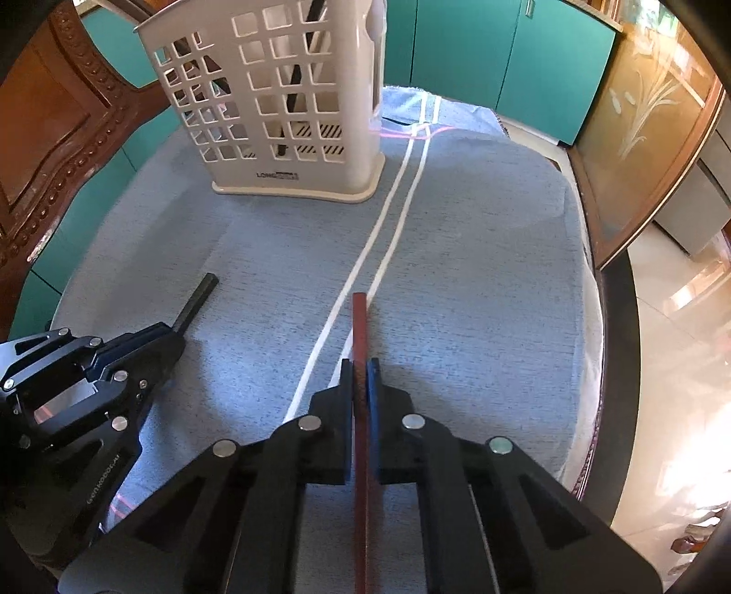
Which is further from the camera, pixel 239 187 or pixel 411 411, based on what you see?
pixel 239 187

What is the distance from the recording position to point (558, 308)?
5.28 inches

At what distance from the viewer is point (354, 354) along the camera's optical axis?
0.128 m

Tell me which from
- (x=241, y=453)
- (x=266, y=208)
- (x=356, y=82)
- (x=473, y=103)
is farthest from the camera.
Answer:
(x=473, y=103)

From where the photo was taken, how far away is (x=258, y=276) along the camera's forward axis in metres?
0.155

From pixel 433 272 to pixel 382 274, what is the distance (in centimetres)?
2.8

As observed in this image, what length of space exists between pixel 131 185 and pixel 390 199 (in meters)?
0.230

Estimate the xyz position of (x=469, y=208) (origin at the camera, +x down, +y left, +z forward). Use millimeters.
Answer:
(-56, -69, 165)

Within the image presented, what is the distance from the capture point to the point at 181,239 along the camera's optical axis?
0.561 ft

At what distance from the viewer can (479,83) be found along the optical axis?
91.7cm

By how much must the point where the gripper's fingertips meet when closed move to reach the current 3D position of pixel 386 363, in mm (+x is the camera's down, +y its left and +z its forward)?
(-5, -10, 1)

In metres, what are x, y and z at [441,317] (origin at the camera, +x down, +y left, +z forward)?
(0.011, -0.040, 0.139)

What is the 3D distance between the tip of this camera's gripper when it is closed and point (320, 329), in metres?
0.031

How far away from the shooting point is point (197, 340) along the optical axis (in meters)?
0.137

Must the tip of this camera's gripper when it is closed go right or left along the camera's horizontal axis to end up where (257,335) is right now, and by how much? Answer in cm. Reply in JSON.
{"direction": "left", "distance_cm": 5.5}

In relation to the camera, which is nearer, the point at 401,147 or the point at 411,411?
the point at 411,411

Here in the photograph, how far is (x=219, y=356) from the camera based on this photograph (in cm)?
13.3

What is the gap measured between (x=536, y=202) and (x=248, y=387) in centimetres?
20.9

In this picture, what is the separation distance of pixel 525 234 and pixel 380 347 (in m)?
0.115

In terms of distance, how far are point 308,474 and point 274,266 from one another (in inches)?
4.71

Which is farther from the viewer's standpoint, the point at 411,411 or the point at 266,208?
the point at 266,208

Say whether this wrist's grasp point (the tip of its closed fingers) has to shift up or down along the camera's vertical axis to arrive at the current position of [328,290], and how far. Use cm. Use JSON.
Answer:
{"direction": "up", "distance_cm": 3.9}

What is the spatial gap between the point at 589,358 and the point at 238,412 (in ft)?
0.649

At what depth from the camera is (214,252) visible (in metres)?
0.164

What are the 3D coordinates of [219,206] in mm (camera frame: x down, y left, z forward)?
(-67, 106, 184)

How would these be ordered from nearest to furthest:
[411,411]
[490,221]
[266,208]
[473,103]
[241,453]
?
[241,453]
[411,411]
[490,221]
[266,208]
[473,103]

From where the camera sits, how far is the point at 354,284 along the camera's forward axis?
0.150 meters
